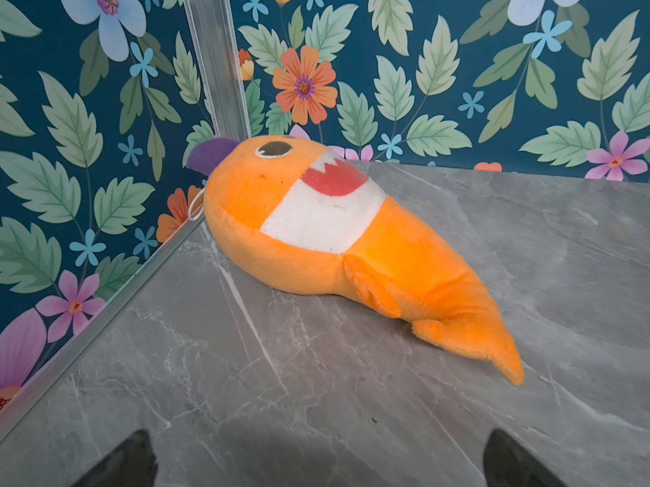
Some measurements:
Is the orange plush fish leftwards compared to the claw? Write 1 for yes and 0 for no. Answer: 1
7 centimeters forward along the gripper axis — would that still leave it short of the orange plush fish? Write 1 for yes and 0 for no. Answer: 1
